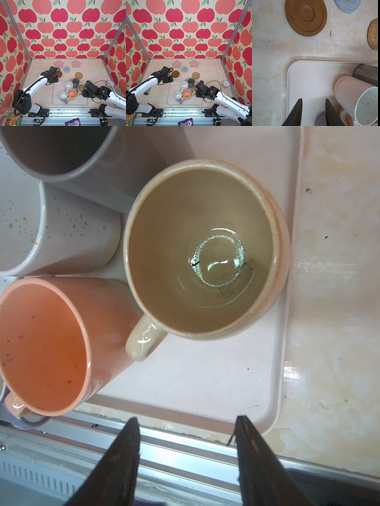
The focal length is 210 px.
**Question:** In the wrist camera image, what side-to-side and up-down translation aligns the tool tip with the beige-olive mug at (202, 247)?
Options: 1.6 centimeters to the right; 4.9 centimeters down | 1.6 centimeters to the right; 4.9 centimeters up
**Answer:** 1.6 centimeters to the right; 4.9 centimeters up

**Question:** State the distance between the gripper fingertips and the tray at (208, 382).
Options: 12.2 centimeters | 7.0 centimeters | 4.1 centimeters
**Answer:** 12.2 centimeters

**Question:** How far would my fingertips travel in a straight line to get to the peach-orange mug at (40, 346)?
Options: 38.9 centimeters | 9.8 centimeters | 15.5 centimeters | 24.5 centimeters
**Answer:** 15.5 centimeters

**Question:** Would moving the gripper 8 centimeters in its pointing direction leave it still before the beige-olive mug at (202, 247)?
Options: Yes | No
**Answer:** Yes

